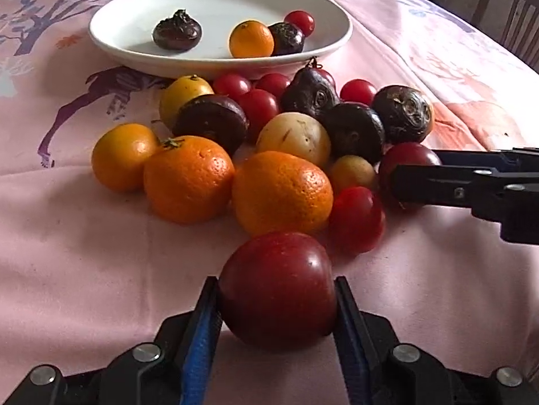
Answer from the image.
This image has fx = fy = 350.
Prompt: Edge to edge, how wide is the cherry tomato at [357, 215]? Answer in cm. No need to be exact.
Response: roughly 3cm

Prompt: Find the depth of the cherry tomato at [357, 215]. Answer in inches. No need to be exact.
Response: roughly 6in

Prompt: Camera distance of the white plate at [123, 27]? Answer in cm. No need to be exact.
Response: roughly 31cm

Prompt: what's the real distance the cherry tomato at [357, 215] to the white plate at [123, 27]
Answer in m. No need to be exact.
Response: roughly 0.31m

